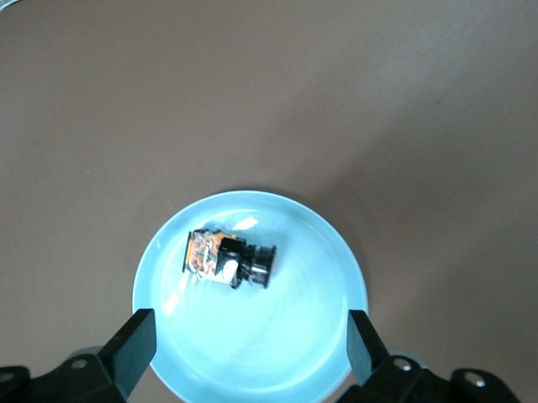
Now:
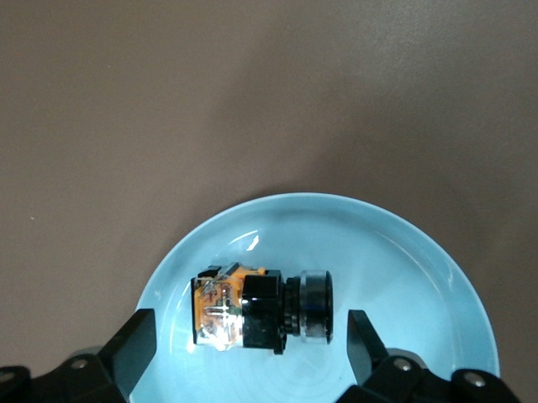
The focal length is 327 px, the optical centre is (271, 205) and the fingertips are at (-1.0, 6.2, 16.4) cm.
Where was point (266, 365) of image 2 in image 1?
[225, 294]
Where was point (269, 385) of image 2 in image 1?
[227, 308]
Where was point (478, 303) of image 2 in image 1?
[360, 279]
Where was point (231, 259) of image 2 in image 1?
[216, 226]
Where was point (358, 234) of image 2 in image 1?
[300, 226]
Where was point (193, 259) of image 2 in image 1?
[192, 221]
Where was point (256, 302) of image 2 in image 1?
[226, 254]
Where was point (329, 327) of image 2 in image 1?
[267, 279]
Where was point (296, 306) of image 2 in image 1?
[250, 262]
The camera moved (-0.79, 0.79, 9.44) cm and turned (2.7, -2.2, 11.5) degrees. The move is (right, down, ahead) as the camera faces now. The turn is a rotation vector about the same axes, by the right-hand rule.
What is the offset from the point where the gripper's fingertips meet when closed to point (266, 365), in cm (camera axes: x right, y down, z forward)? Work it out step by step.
Same point in image 1: (225, 294)
Lens distortion: small
With the camera's turn undone = (225, 294) rotated by (-2.7, 2.2, -11.5) degrees = (257, 317)
Shift in y = 317 - 365 = -48 px
Pixels from centre = 317 - 205 = 112 px
Depth = (focal length · move down - pixels from centre · move ahead) / shift = (327 · 0.79 - 112 · 9.44) / (-48) = (258.33 - 1057.28) / (-48) = -798.95 / (-48) = 16.6 cm
Right of the camera = (x - centre x) · depth / focal length = (266 - 271) · 16.6 / 327 = -0.3 cm
Down from the camera = (y - centre y) · depth / focal length = (365 - 205) · 16.6 / 327 = 8.1 cm
From the fingertips = (right, down, depth) - fingertips = (-0.3, 8.1, 16.6) - (-1.0, 6.2, 16.4) = (0.7, 1.9, 0.2) cm
Between the fingers? no
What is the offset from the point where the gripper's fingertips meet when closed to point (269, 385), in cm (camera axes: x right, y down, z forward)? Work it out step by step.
Same point in image 1: (227, 308)
Lens distortion: small
With the camera's turn undone = (227, 308) rotated by (-2.7, 2.2, -11.5) degrees = (262, 330)
Shift in y = 330 - 385 = -55 px
Pixels from centre = 330 - 205 = 125 px
Depth = (focal length · move down - pixels from centre · move ahead) / shift = (327 · 0.79 - 125 · 9.44) / (-55) = (258.33 - 1180) / (-55) = -921.67 / (-55) = 16.8 cm
Right of the camera ≈ -0.1 cm
Down from the camera ≈ 9.4 cm
From the fingertips = (right, down, depth) - fingertips = (-0.1, 9.4, 16.8) - (-1.0, 6.2, 16.4) = (0.9, 3.2, 0.4) cm
Between the fingers? no
